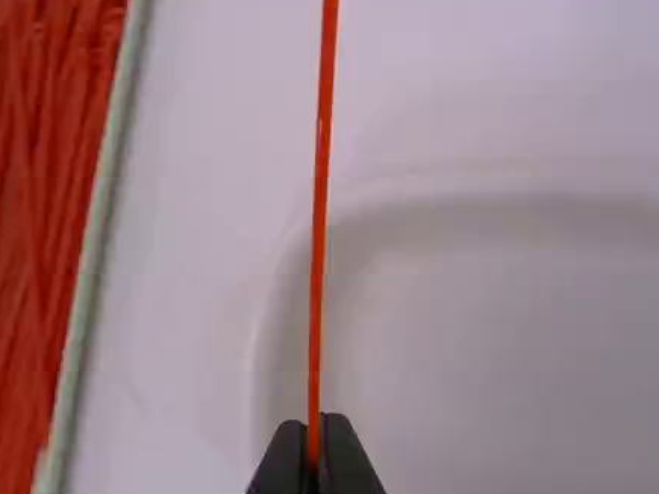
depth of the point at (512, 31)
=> 23.1 cm.
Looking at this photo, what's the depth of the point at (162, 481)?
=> 26.5 cm.
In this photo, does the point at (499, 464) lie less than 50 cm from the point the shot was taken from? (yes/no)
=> Yes.
